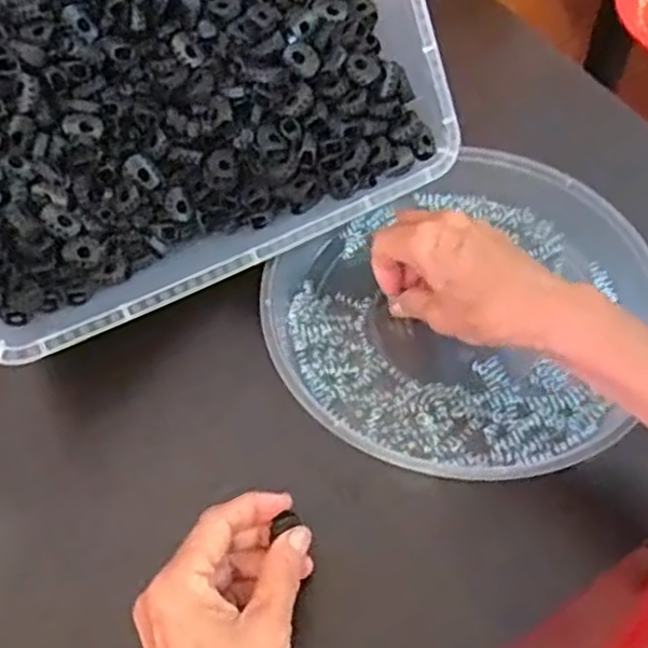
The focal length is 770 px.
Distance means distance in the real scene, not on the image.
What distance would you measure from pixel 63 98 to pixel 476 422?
30.0 cm

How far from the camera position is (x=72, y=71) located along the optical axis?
0.44 meters

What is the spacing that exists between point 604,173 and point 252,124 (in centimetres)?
28.0

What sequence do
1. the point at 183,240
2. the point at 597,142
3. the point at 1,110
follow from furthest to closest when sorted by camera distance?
1. the point at 597,142
2. the point at 183,240
3. the point at 1,110

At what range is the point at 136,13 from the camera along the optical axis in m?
0.45

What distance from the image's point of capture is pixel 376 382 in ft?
1.49

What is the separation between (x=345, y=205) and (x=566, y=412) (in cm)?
17.6

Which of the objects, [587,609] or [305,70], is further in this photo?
[587,609]

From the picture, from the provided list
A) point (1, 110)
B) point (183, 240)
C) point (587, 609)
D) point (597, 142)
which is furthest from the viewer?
point (587, 609)

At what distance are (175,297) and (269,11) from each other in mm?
181

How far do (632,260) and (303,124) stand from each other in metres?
0.22

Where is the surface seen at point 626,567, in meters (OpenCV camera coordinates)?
(0.469, 0.377, 1.176)

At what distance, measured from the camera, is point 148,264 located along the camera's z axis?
448 millimetres

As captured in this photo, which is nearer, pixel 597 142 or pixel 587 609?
pixel 597 142

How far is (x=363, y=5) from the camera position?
0.46m

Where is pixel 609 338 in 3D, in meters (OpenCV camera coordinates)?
(0.139, 0.007, 0.367)

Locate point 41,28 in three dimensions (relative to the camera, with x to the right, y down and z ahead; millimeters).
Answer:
(-158, -165, 435)

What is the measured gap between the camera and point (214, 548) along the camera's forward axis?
35.0 centimetres

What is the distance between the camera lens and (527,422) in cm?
43.5

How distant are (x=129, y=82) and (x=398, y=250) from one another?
18.9 centimetres

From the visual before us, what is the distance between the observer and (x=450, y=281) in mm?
414

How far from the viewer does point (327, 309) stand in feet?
1.58

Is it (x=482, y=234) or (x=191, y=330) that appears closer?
(x=482, y=234)
